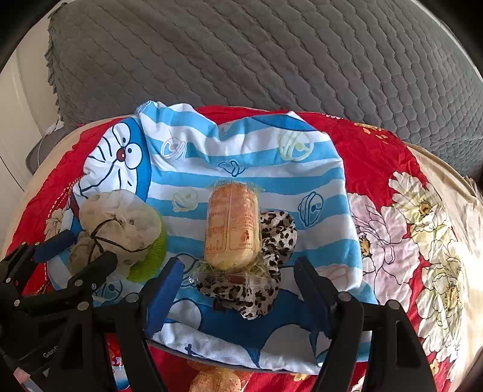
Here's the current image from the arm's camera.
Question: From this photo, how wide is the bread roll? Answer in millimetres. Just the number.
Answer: 40

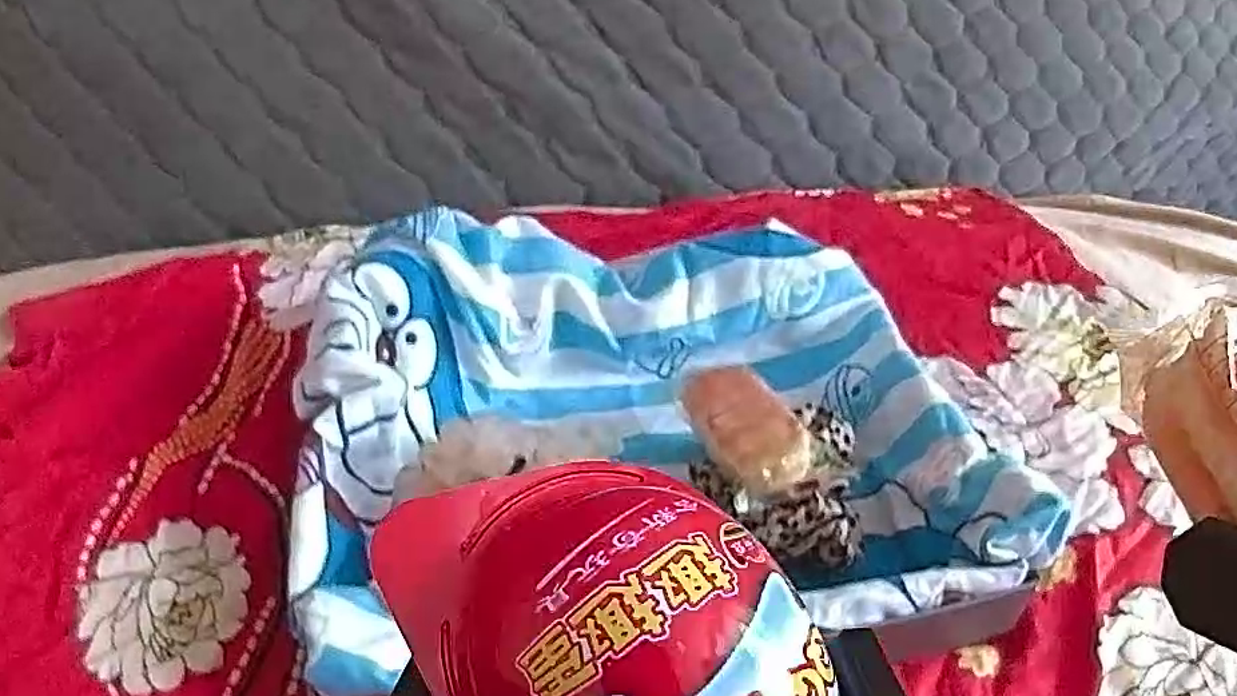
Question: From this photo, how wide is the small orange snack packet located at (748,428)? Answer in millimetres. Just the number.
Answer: 41

